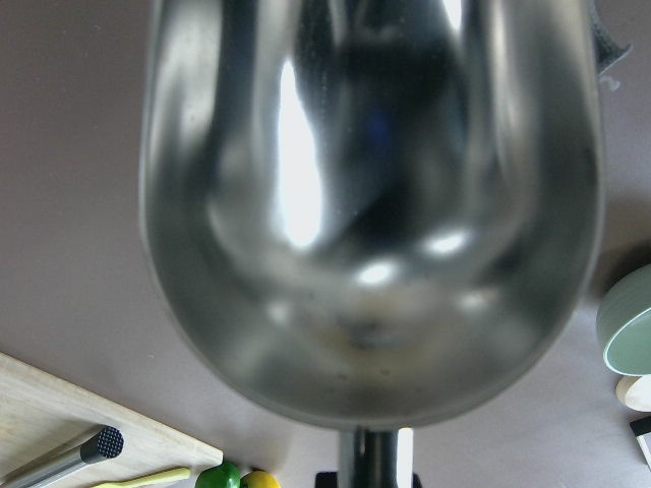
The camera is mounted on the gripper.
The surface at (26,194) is 0.00 m above the table.
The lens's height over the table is 0.27 m.
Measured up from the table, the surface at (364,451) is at 0.22 m.
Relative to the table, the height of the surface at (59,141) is 0.00 m.
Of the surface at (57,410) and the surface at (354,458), the surface at (57,410) is lower.
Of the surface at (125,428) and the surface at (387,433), the surface at (125,428) is lower.
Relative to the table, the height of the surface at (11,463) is 0.02 m.
